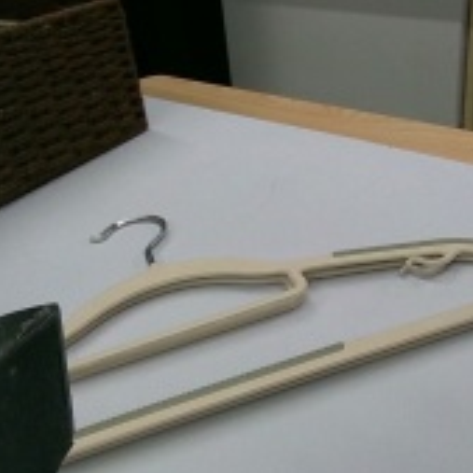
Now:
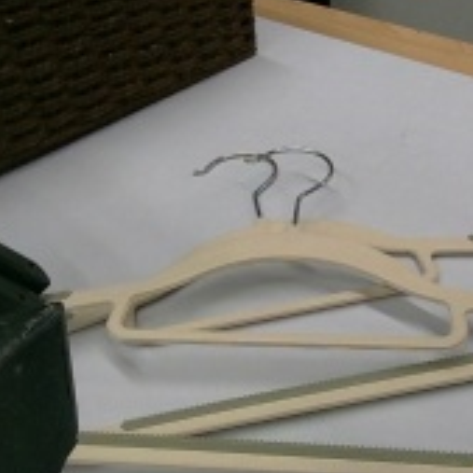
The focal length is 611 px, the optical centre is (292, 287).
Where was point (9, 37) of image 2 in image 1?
out of view
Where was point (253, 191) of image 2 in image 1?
[146, 246]
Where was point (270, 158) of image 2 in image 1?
[159, 217]
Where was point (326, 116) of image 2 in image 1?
[208, 176]
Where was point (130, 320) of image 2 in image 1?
hidden
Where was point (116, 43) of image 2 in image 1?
[16, 128]
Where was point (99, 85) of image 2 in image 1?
[3, 166]
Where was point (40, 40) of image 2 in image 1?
out of view
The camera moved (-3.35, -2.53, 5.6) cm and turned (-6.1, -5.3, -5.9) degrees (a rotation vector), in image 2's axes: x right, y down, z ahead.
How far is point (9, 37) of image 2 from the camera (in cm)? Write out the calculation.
Same point in image 1: out of view, so can't triangulate
Depth ~ 36.5 cm
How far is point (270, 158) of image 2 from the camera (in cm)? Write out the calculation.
Same point in image 1: (159, 217)
Lens distortion: small
Without the rotation = (159, 217) rotated by (6.1, 5.3, 5.9) degrees = (226, 141)
Disparity in x = 226 - 270 = -44 px
Pixels from centre = 226 - 292 = -66 px
Depth = (focal length * move right - pixels from centre * move ahead) / disparity = (611 * (-3.35) - (-66) * 5.6) / (-44) = (-2046.85 - (-369.6)) / (-44) = -1677.25 / (-44) = 38.1 cm
